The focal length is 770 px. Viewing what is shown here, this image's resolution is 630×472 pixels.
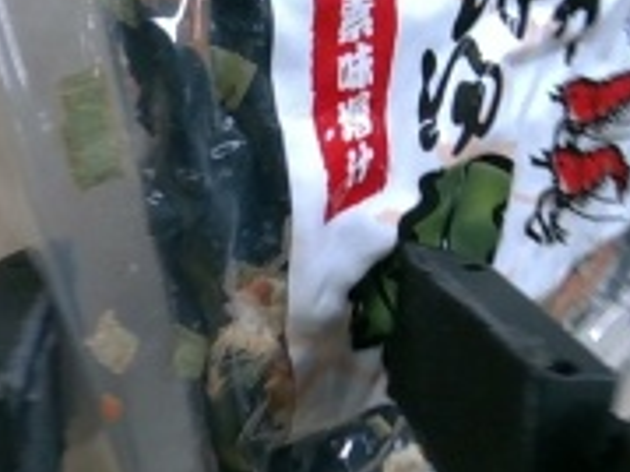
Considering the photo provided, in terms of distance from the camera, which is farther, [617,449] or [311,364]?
[311,364]

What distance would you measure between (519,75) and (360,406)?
0.056m

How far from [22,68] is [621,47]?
0.122 metres

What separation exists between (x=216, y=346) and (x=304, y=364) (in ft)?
0.053

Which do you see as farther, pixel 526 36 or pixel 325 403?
pixel 526 36

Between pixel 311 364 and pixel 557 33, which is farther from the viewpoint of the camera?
pixel 557 33

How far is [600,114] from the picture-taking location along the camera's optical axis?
0.156 meters

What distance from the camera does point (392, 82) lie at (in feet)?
0.324

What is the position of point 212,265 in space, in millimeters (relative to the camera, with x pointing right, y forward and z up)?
(-12, 90, -4)

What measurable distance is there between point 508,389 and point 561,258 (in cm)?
7.7

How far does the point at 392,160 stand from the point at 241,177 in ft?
0.077

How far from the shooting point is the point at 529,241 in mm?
138

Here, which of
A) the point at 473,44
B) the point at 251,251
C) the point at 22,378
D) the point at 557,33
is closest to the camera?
the point at 22,378

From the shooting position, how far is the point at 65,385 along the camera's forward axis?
8.3 centimetres

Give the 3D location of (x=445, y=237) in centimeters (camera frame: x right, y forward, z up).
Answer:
(1.8, 11.8, 0.0)

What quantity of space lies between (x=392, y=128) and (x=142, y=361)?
0.043 m

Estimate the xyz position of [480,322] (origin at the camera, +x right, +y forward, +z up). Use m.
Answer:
(0.017, 0.086, -0.009)

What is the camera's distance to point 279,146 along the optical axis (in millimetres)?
90

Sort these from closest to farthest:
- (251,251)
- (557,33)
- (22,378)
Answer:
(22,378) → (251,251) → (557,33)

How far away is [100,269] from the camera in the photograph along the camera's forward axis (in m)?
0.081

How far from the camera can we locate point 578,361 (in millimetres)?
79

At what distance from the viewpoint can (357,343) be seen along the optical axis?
0.107m

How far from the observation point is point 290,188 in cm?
9.2
